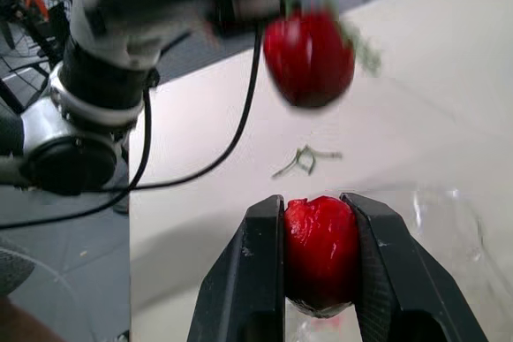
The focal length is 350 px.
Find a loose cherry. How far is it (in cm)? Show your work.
Pixel: (320, 248)
Edges: (321, 196), (321, 317)
Span in pixels = 317 - 196 = 121 px
True span: about 2.8 cm
Distance = focal length * true span / span in pixels = 350 * 2.8 / 121 = 8.1 cm
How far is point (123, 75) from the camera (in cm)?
24.4
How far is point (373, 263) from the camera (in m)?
0.07
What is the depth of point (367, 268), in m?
0.07
